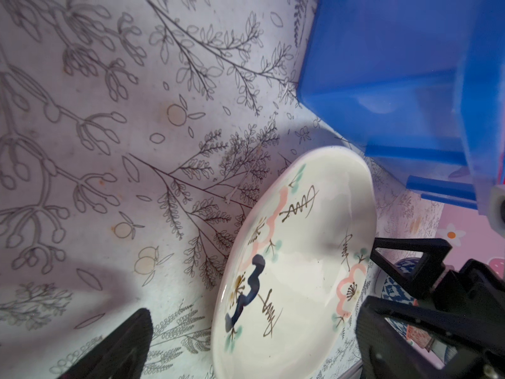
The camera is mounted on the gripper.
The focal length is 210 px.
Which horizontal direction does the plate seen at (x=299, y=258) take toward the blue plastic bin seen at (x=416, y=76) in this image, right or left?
Right

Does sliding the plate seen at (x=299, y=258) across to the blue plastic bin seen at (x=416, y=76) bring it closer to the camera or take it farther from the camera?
Closer

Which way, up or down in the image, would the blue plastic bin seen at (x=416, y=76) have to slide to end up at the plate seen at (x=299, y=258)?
Down

